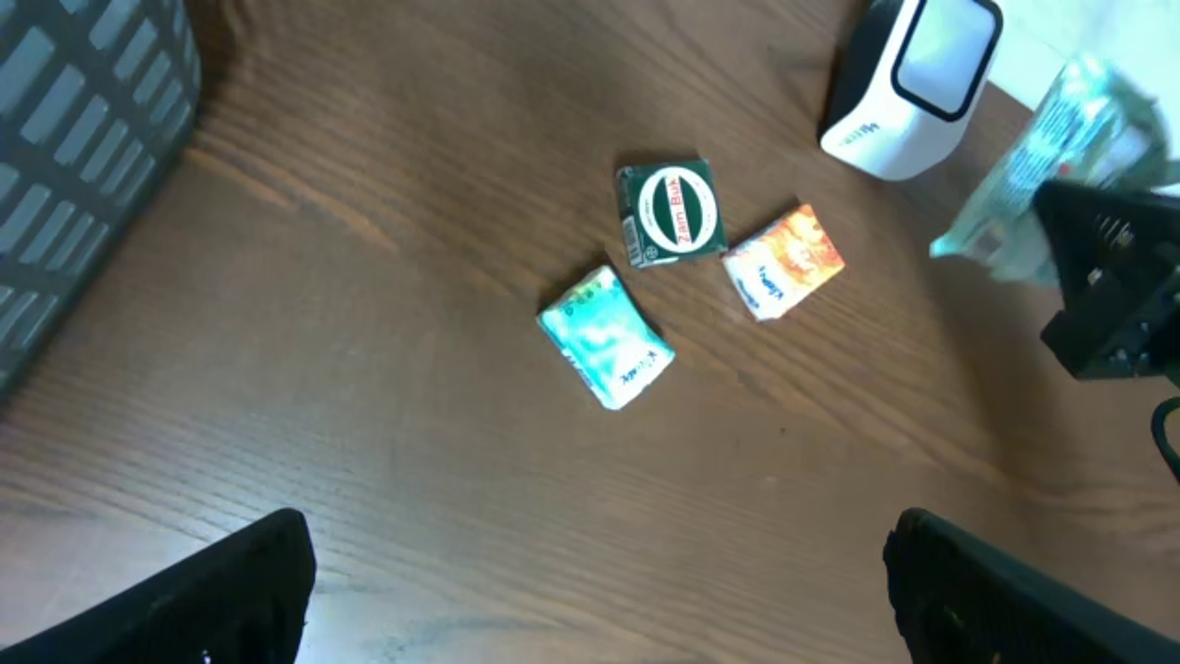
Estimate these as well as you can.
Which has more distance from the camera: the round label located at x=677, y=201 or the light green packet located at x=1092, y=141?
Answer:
the round label
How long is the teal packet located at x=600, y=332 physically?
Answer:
7.6 cm
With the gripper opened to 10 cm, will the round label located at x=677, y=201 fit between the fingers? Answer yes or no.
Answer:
yes
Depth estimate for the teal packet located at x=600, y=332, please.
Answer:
36.0 cm
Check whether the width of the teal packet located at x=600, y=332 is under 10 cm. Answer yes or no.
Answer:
yes
